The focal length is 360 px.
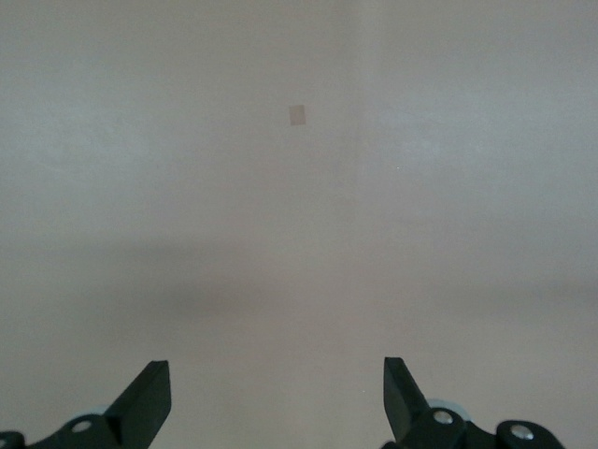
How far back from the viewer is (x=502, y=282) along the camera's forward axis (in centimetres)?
59.0

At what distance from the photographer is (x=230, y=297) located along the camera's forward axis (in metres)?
0.603

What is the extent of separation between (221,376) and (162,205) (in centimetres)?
30.8

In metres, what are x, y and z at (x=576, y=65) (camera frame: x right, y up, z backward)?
(0.412, 0.244, -0.539)

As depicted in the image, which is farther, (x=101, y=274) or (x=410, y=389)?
(x=101, y=274)

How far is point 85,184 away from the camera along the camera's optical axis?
579 mm

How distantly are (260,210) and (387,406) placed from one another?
46.1cm

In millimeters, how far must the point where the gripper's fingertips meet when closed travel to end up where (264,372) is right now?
496

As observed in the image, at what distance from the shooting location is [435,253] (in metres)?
0.585

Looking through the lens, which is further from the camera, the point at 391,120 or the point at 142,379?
the point at 391,120

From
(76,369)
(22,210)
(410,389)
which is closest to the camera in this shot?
(410,389)

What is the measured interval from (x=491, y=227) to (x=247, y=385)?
0.487 meters

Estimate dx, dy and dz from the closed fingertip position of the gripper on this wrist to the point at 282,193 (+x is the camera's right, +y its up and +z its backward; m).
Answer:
(-0.020, 0.118, -0.412)

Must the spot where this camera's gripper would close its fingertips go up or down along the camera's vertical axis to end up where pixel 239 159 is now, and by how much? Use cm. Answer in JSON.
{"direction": "up", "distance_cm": 17.1}

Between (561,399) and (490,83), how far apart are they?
0.543 m

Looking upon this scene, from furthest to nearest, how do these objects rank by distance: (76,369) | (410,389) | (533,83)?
1. (76,369)
2. (533,83)
3. (410,389)

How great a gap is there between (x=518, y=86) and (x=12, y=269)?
862 millimetres

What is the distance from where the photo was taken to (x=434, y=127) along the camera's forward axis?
556mm

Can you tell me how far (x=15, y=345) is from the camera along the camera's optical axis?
0.619 metres

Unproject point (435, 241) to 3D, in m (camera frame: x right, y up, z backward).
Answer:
(0.216, -0.021, -0.583)

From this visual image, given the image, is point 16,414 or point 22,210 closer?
point 22,210

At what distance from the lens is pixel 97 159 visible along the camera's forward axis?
57.2cm

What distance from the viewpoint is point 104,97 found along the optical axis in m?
0.558

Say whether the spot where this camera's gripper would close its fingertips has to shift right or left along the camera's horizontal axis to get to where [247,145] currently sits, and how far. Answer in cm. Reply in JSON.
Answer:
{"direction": "left", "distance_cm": 7.5}

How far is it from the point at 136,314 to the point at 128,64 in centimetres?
40.2

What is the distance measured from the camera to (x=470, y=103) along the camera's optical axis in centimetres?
55.0

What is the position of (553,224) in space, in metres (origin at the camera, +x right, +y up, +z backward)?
(0.403, 0.006, -0.575)
